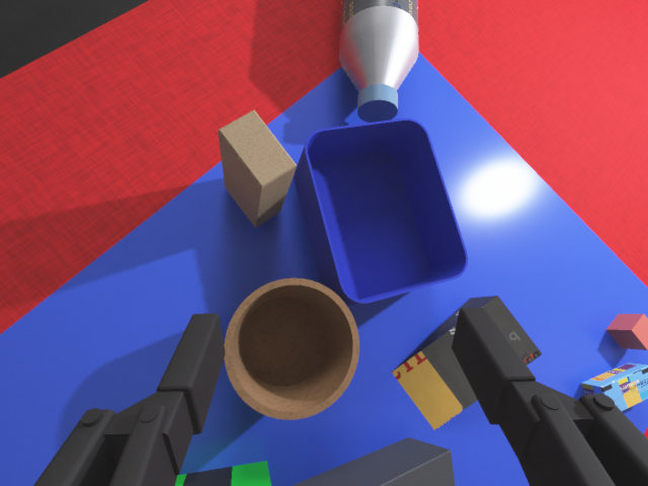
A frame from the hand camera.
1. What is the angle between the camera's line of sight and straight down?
18 deg
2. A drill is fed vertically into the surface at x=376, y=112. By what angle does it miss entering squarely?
90 deg
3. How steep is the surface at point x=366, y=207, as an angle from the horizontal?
0 deg
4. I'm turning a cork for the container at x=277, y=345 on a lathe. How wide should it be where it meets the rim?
66 mm
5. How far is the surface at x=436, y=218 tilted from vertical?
0 deg
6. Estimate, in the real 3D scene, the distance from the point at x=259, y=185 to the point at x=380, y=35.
153 mm
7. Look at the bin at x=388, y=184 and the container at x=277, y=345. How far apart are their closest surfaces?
5 mm
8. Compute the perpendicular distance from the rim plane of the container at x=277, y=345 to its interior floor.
46 mm
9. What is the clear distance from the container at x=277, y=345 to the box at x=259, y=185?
44 mm
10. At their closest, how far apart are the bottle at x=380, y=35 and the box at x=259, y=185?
87 mm
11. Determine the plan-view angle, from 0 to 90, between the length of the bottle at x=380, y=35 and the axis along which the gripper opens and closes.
86 deg
